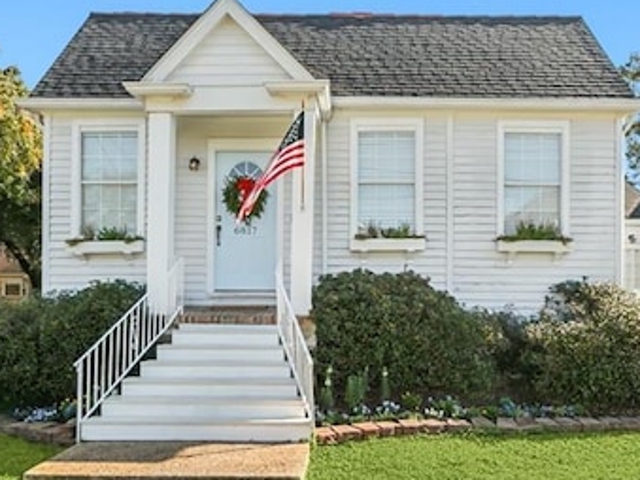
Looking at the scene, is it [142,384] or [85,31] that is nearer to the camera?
[142,384]

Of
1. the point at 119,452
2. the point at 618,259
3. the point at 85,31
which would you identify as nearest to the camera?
the point at 119,452

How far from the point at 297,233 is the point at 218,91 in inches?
82.2

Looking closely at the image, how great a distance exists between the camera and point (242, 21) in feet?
26.4

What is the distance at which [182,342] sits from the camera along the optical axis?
294 inches

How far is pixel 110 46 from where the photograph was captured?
410 inches

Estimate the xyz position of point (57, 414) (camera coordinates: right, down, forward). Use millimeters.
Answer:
(-2896, 1936, 6908)

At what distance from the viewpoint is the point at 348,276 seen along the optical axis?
7.90 meters

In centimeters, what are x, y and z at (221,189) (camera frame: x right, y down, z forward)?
(-144, -72, 938)

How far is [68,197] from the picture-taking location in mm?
9416

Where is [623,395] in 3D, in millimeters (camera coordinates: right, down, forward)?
(3475, 1780, 6952)

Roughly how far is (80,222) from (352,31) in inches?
213

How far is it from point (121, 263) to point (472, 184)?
5294 millimetres

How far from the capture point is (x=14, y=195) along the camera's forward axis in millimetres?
26260

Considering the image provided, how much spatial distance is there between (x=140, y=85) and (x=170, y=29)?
11.1 feet

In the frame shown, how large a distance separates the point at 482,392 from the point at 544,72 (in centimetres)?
509

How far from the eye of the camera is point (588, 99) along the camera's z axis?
359 inches

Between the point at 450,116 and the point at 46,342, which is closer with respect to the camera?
the point at 46,342

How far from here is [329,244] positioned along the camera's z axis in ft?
30.4

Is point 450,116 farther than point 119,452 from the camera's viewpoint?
Yes

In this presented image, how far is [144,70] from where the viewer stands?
9.87 meters

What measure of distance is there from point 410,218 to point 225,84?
3221 mm

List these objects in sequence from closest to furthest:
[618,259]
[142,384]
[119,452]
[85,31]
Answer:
[119,452] < [142,384] < [618,259] < [85,31]
